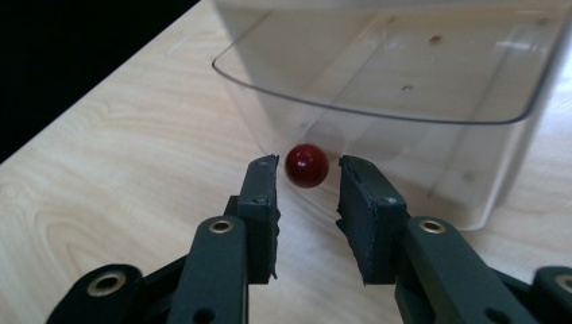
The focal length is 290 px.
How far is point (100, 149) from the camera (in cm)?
28.4
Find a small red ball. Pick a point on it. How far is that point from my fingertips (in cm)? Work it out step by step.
Where the fingertips would meet: at (308, 178), depth ~ 11.2 cm
Small red ball: at (306, 159), depth ~ 12.0 cm
Forward = object depth - fingertip depth = 12.0 - 11.2 = 0.8 cm
Right of the fingertips ~ 0.0 cm
Down from the fingertips ~ -0.7 cm
Distance = sqrt(forward**2 + right**2 + down**2) = sqrt(0.8**2 + 0.0**2 + (-0.7)**2) = 1.1 cm
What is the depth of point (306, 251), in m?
0.15
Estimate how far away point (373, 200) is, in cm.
7.4
